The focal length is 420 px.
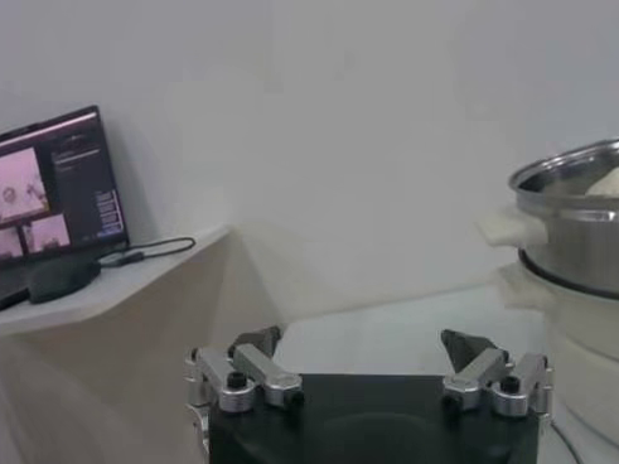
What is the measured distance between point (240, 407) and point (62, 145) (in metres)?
0.780

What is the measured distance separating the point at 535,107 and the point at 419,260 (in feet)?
0.988

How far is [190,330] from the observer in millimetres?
842

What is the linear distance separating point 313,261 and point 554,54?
502 millimetres

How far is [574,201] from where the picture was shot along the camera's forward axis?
26.2cm

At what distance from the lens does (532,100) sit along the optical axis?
601 millimetres

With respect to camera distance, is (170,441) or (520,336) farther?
(170,441)

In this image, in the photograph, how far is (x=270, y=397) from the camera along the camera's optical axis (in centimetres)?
15.6

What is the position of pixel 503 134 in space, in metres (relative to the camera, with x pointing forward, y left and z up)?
(0.623, -0.304, 0.153)

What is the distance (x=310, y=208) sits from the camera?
0.725 metres

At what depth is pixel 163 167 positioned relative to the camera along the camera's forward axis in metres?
0.770

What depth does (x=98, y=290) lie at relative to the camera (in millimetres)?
504

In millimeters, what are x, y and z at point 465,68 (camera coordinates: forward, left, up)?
(614, -240, 250)

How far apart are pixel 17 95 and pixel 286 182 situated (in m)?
0.532

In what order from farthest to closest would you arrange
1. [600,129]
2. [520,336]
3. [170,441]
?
[170,441]
[600,129]
[520,336]

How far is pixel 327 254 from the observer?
0.738 m

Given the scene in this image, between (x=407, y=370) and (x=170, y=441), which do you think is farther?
(x=170, y=441)
